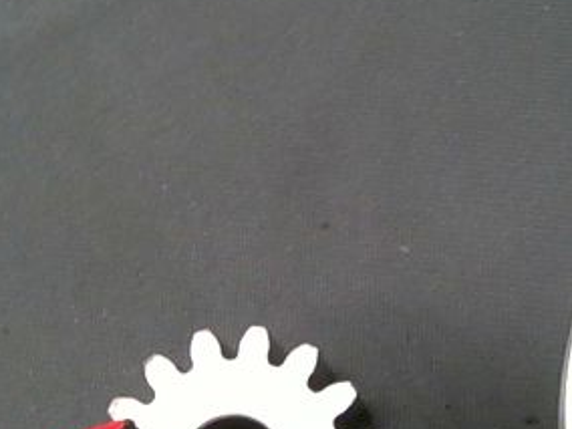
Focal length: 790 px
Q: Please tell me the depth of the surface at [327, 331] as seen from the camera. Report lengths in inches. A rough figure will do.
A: Roughly 5 in from the viewpoint.
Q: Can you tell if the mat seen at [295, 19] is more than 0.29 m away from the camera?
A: no
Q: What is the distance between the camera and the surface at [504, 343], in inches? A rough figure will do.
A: Approximately 5 in.
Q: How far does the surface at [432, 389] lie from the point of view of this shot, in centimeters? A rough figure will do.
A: Maybe 13 cm.
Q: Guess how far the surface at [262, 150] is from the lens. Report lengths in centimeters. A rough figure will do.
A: The depth is 15 cm.
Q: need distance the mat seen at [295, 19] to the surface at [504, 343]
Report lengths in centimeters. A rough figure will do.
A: They're about 8 cm apart.
